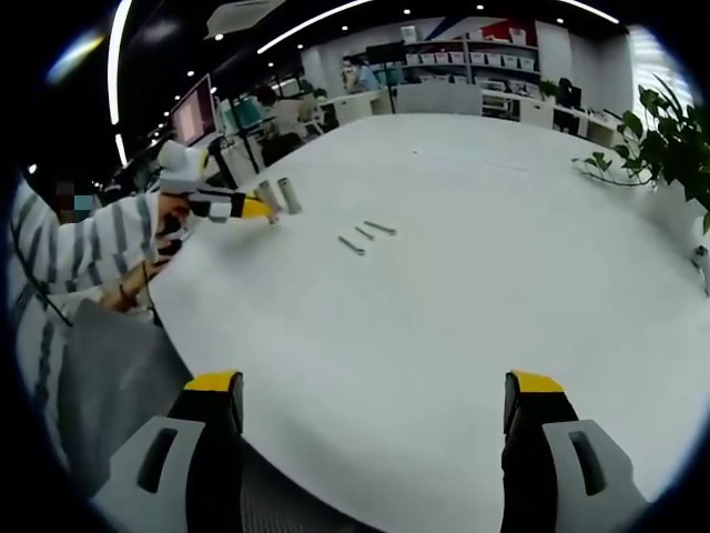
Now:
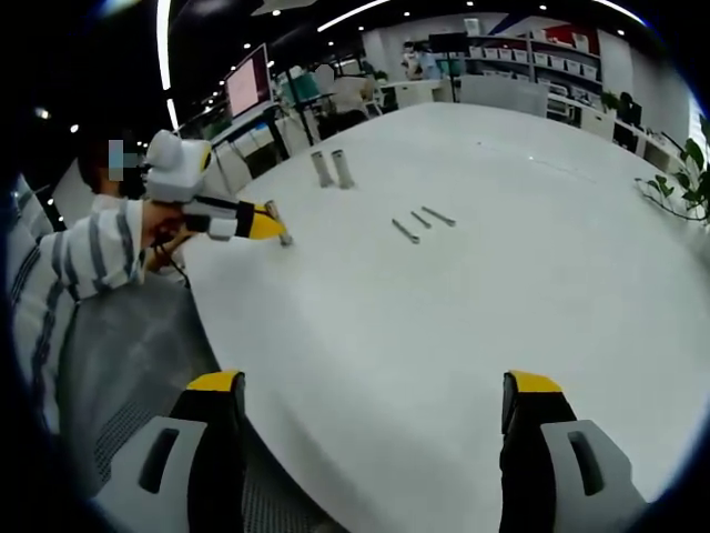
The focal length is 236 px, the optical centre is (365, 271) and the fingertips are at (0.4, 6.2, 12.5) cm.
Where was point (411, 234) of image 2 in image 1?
[357, 247]
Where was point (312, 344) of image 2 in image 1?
[281, 358]
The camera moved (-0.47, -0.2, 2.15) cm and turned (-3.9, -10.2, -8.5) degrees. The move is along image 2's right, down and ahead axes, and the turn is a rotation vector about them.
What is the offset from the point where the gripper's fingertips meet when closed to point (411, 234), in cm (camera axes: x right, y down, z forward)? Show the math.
Match in image 1: (357, 247)
Lens distortion: small
Corrected for the turn = (357, 247) rotated by (3.9, 10.2, 8.5) degrees = (404, 232)
Disparity in x = 404 - 411 = -7 px, too small to triangulate
Depth ≈ 25.6 cm
Right of the camera = (x - centre x) × depth / focal length = (411 - 365) × 25.6 / 236 = 5.0 cm
Down from the camera = (y - centre y) × depth / focal length = (234 - 271) × 25.6 / 236 = -4.0 cm
From the fingertips = (right, down, depth) - fingertips = (5.0, -4.0, 25.6) - (0.4, 6.2, 12.5) = (4.6, -10.2, 13.1) cm
Between the fingers? no
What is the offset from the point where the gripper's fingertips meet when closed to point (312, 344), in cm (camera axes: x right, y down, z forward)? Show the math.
Match in image 1: (281, 358)
Lens distortion: too large to triangulate
Depth ≈ 19.3 cm
Right of the camera ≈ -4.6 cm
Down from the camera ≈ 6.3 cm
From the fingertips = (right, down, depth) - fingertips = (-4.6, 6.3, 19.3) - (0.4, 6.2, 12.5) = (-5.0, 0.1, 6.8) cm
Between the fingers? no
